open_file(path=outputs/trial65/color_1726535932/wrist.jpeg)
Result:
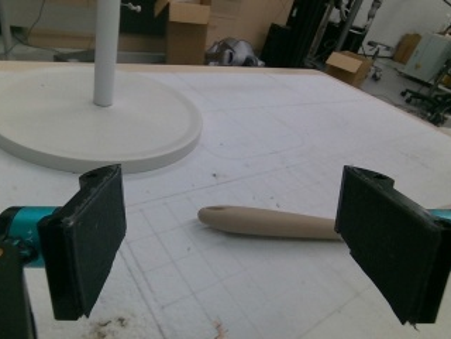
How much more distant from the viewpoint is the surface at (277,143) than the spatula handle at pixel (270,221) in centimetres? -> It's 14.0 cm farther away.
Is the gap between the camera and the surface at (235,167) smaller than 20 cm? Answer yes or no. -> no
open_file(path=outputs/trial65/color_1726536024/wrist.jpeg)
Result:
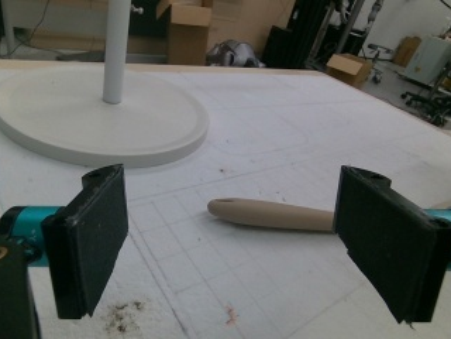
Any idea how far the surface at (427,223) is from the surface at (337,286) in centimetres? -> approx 15.1 cm
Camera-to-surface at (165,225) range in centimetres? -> Its depth is about 20.7 cm.
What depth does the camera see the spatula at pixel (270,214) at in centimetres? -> That's 22.4 cm.
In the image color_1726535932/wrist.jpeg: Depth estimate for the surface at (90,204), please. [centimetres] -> About 7.4 cm from the camera.
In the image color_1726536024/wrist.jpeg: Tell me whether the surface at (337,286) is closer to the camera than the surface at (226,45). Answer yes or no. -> yes
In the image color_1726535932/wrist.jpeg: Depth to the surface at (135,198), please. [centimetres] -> Approximately 22.3 cm.
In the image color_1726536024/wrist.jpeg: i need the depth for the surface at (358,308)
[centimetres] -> It's 19.4 cm away.
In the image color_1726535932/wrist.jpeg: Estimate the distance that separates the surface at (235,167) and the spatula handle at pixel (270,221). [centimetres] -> Roughly 8.7 cm in a straight line.
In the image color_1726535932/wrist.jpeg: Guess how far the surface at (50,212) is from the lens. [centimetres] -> That's 7.3 cm.
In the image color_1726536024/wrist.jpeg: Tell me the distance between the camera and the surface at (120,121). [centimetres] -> Roughly 28.6 cm from the viewpoint.
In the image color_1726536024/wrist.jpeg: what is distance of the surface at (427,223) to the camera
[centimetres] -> The camera is 7.0 cm from the surface at (427,223).
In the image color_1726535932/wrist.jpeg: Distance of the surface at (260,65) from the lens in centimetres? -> I'd estimate 265.6 cm.
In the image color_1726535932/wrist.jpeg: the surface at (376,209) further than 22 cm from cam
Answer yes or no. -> no
